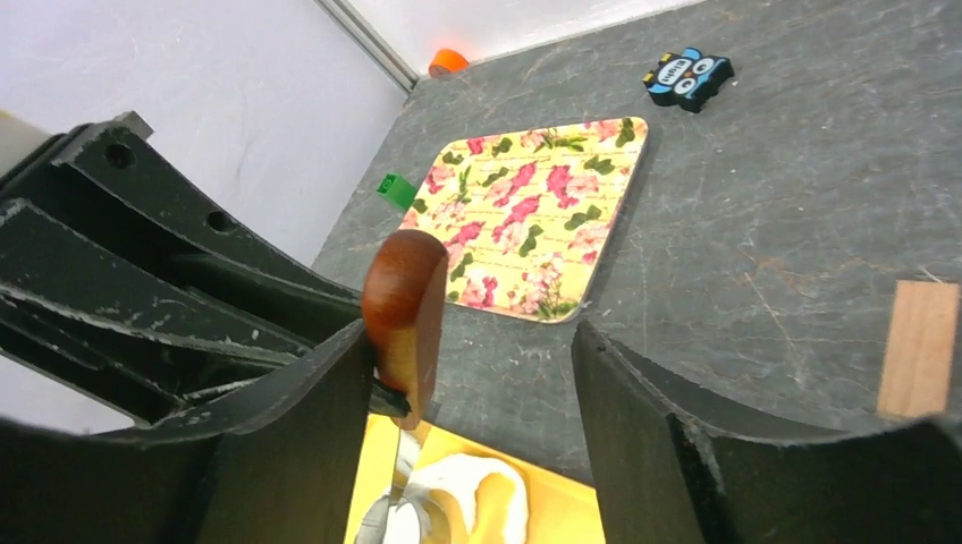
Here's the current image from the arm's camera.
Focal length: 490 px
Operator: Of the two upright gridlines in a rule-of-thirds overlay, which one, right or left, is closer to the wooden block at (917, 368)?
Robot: right
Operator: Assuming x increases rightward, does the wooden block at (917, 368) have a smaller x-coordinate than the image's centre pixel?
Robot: no
